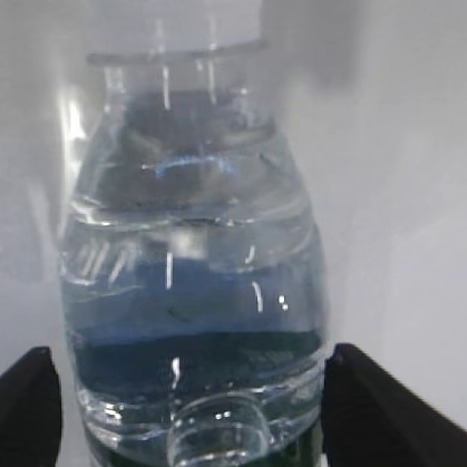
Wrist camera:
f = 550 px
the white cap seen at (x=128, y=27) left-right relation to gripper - left
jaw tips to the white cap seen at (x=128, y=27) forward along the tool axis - 3.5 cm
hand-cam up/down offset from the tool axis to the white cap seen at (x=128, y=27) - up 6.7 cm
